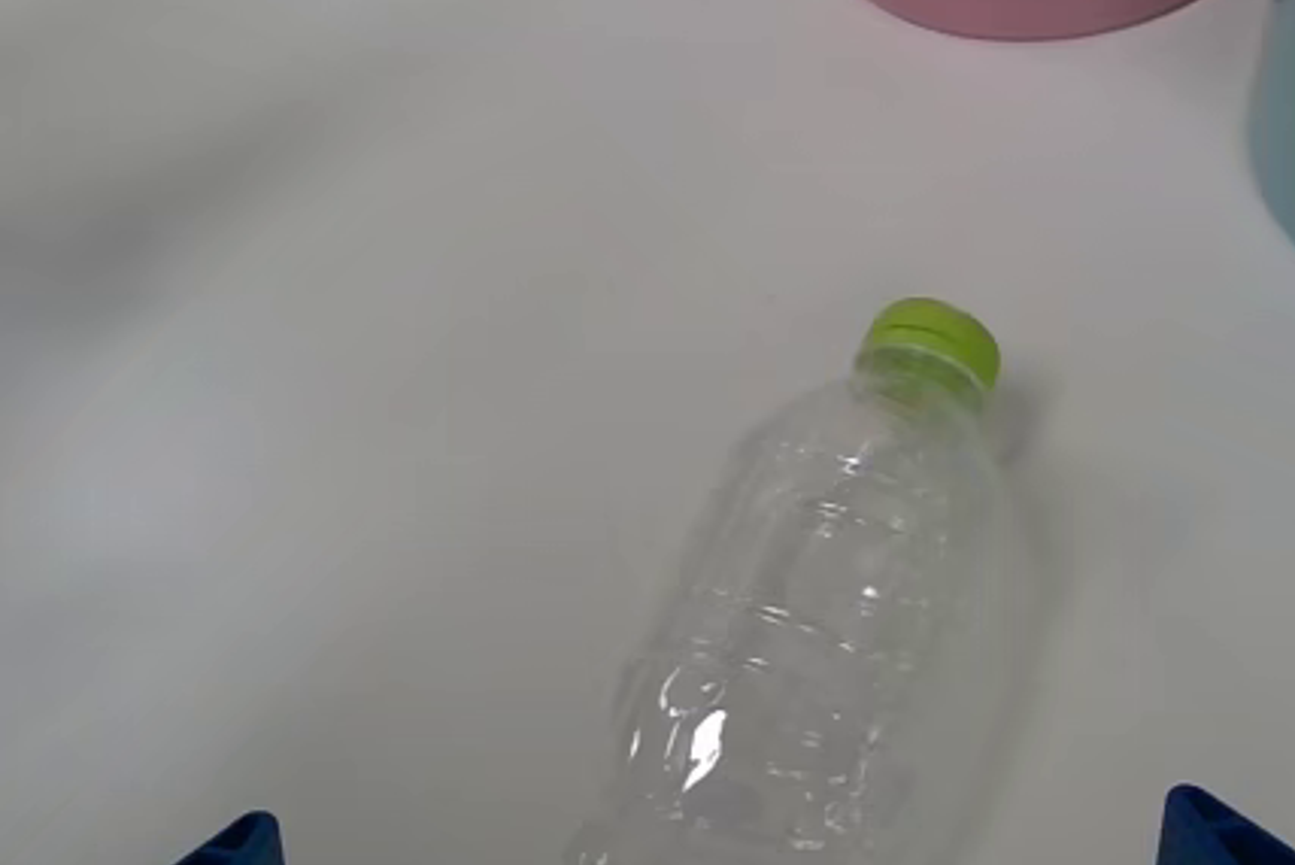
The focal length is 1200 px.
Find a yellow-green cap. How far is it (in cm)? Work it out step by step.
Pixel: (941, 329)
Edge pixels: (873, 319), (998, 356)
Size in pixels = sqrt((998 - 873)^2 + (356 - 319)^2) = 130 px
Real size: about 2.9 cm
Distance from the camera = focal length * real size / size in pixels = 1200 * 2.9 / 130 = 26.8 cm
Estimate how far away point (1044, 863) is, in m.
0.244
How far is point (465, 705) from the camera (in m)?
0.289
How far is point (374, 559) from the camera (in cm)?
31.6
